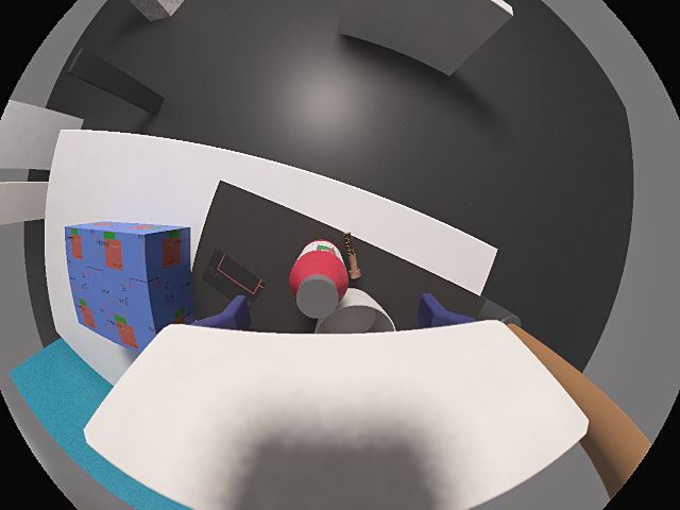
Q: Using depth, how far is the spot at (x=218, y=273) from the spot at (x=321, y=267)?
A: 0.191m
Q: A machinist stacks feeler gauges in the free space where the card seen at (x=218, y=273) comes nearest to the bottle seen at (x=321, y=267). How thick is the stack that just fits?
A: 0.057m
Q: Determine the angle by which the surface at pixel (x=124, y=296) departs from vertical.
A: 90°
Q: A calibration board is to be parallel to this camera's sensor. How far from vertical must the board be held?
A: 79°
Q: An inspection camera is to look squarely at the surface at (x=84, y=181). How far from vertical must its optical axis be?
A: 0°
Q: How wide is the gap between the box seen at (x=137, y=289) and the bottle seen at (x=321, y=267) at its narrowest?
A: 0.165m
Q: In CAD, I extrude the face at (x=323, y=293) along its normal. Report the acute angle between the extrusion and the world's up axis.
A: 0°
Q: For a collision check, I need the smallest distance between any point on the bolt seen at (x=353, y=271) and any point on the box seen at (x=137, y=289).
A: 0.216m
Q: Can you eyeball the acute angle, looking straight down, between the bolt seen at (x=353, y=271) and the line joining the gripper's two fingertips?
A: 79°
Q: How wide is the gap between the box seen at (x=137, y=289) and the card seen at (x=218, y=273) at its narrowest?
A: 0.020m
